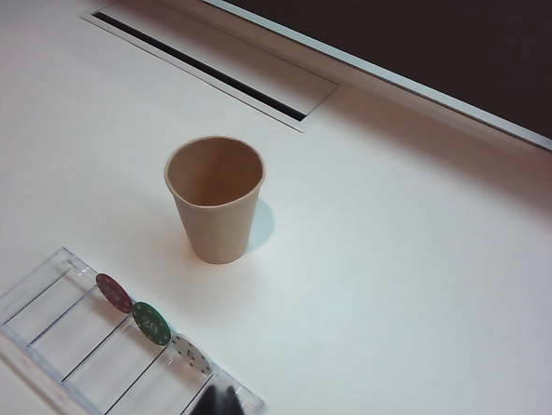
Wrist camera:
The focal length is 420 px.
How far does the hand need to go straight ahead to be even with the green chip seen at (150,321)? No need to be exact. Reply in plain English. 165 mm forward.
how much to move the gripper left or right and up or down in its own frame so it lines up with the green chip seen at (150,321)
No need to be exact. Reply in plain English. It's 76 mm left and 145 mm down in the gripper's frame.
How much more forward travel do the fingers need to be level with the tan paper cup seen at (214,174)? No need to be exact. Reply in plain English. Approx. 268 mm.
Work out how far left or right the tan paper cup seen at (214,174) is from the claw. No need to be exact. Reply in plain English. 36 mm left.
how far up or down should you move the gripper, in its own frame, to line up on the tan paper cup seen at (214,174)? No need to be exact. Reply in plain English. Move 73 mm down.
